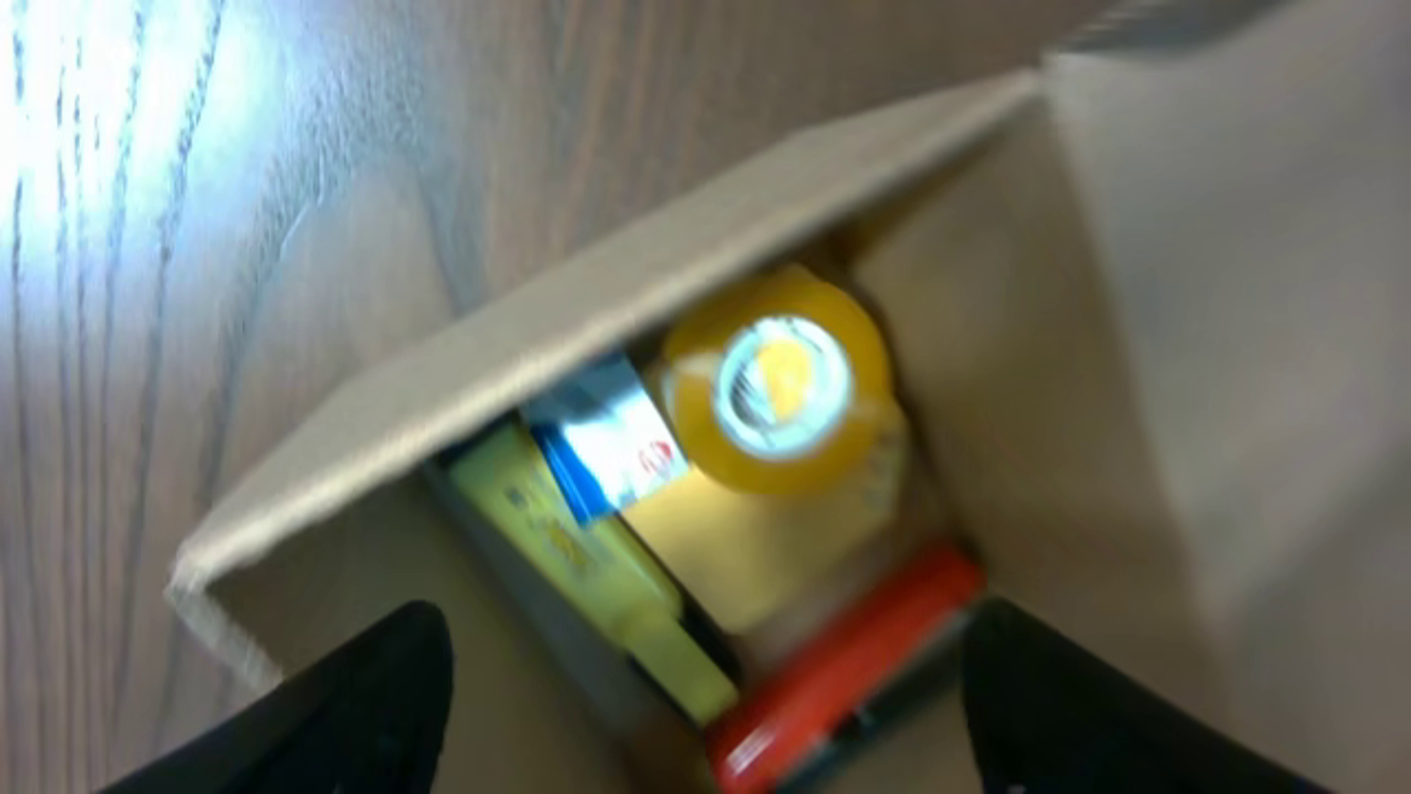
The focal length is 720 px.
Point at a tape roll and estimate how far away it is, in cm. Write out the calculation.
Location: (781, 409)
Edges: (673, 417), (884, 355)
Apparent size = √((884 - 673)² + (417 - 355)²) = 220 px
True size ≈ 5.6 cm
Distance = focal length · true size / apparent size = 720 · 5.6 / 220 = 18.3 cm
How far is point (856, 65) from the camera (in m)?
0.193
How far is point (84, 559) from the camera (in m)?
0.178
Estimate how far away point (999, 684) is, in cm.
8.2
